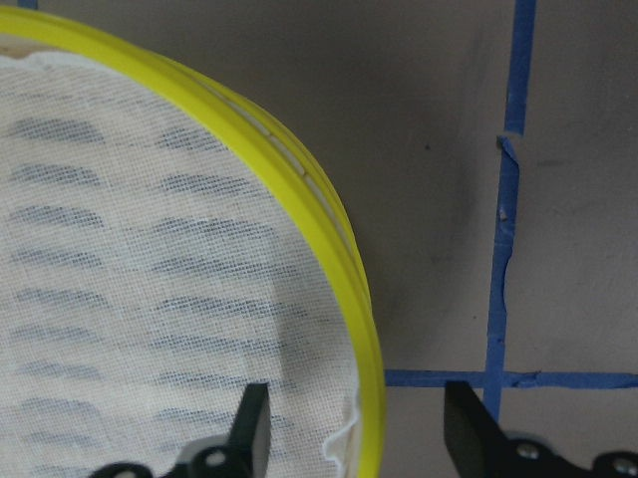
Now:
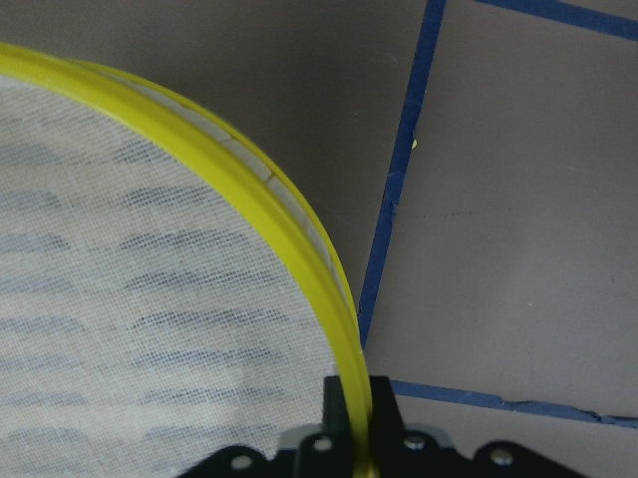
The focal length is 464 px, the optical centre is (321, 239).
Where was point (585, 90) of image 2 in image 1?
out of view
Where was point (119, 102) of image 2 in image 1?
moved
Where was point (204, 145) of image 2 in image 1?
moved
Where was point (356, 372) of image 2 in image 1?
moved
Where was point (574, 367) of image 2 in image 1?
out of view
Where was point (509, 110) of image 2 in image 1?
out of view
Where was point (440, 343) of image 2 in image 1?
out of view
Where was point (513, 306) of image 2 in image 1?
out of view
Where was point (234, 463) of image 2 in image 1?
on the gripper
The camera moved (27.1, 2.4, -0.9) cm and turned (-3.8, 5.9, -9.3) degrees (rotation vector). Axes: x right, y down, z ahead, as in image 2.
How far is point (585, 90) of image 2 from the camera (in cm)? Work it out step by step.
In image 1: out of view, so can't triangulate
Depth ≈ 26.1 cm
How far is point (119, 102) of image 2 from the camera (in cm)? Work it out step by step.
In image 1: it moved, so can't triangulate
Depth ≈ 11.4 cm
